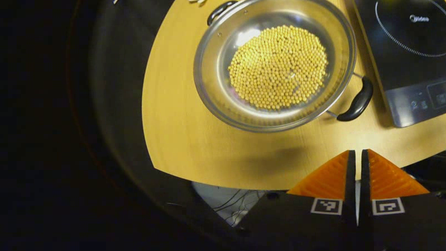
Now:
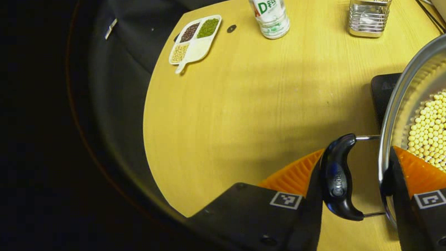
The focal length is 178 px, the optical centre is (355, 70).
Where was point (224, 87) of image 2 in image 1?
hidden
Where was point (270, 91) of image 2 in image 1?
hidden
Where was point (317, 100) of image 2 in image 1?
hidden
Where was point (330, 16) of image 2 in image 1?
out of view
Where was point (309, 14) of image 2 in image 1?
out of view
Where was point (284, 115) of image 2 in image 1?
hidden
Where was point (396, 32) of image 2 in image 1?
out of view
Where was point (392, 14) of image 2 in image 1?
out of view
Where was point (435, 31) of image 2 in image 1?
out of view
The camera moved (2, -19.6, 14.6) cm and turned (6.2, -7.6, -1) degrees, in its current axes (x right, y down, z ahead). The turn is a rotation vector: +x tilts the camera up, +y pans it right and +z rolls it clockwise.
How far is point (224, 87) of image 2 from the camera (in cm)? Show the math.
Match in image 1: hidden, so can't triangulate
Estimated depth ≈ 28.5 cm
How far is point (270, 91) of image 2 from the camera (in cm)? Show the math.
Match in image 1: hidden, so can't triangulate
Estimated depth ≈ 29.1 cm
